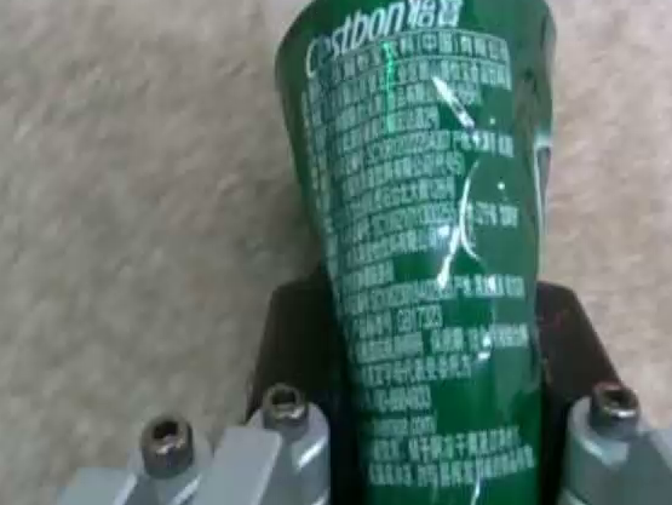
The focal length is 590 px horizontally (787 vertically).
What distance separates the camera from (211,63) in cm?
14.2

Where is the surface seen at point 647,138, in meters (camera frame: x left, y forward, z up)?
(-0.112, 0.208, 0.031)

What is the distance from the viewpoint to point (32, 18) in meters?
0.133

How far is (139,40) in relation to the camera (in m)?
0.138

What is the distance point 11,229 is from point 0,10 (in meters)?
0.037

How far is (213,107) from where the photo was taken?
141mm

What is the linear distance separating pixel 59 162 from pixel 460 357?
9.2 centimetres

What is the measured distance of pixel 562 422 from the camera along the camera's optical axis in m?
0.089

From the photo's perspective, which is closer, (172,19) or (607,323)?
(172,19)

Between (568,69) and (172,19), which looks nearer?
(172,19)

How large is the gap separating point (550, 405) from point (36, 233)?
104 millimetres

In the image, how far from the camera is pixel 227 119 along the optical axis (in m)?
0.141

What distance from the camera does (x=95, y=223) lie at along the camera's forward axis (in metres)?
0.129

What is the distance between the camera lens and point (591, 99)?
0.197 m

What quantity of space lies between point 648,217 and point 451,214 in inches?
5.54

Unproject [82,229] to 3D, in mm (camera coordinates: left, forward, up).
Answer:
(54, 128, 4)

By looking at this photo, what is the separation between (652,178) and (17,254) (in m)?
0.196

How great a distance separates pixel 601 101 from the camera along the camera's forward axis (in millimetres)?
200

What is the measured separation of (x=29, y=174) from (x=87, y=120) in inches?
0.59

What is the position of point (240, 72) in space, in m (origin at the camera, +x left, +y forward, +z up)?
(0.023, 0.143, 0.032)
